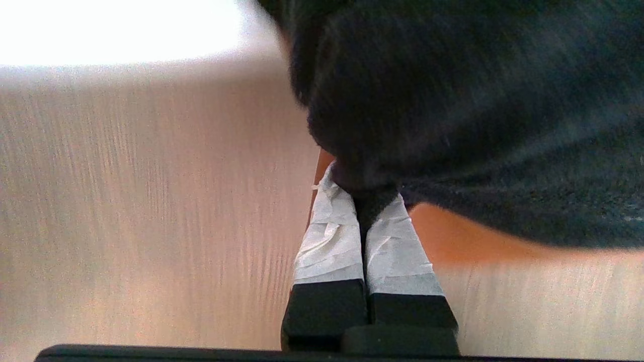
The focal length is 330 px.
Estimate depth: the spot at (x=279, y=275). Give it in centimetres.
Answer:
32.8 cm
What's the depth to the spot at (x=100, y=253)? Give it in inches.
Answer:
10.9 in
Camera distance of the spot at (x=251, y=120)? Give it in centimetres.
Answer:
27.7 cm
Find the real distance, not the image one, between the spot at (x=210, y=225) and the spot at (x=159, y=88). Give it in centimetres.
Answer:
12.3 cm
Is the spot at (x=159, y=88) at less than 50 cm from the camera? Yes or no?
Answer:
yes
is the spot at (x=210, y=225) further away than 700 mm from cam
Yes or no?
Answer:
no
